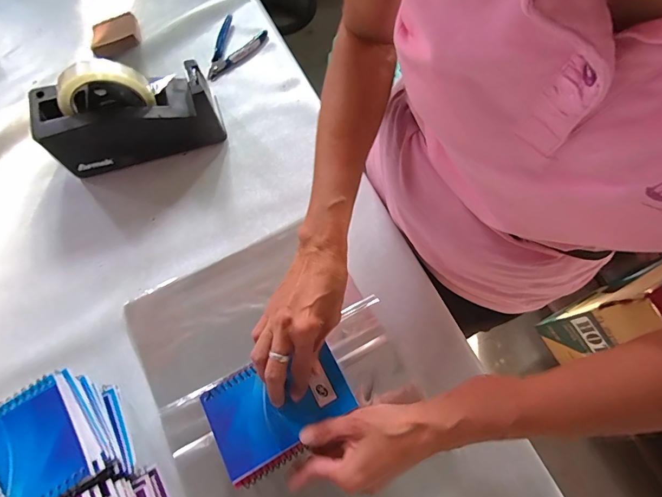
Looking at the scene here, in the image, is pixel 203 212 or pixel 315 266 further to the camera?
pixel 203 212

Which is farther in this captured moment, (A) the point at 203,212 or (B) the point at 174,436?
(A) the point at 203,212

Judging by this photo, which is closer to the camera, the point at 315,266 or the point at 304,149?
the point at 315,266

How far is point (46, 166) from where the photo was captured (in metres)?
0.507

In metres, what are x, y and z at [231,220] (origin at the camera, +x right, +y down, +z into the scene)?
(-0.130, -0.038, 0.495)

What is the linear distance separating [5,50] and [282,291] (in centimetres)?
61.1

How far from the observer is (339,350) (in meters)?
0.448

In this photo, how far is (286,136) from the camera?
1.780 feet

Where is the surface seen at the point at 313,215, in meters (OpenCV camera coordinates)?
(-0.016, -0.032, 0.365)

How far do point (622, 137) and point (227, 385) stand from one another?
36.1cm

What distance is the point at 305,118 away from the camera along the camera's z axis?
0.550 m

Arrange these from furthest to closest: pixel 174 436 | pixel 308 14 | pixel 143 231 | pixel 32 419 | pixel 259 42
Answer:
pixel 308 14, pixel 259 42, pixel 143 231, pixel 174 436, pixel 32 419

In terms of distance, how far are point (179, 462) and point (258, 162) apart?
36.6 centimetres

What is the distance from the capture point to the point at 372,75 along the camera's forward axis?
0.353 m

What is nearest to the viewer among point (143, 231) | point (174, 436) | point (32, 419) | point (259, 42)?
point (32, 419)

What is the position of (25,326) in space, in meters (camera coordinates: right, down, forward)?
(-0.352, 0.089, 0.447)

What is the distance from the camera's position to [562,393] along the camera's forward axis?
0.288 metres

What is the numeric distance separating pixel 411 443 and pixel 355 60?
338 mm

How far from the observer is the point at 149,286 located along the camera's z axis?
466 mm

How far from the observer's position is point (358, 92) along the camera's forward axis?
35.3cm

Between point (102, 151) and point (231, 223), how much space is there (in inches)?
7.13

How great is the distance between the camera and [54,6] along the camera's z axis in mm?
621

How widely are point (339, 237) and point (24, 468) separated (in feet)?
1.034
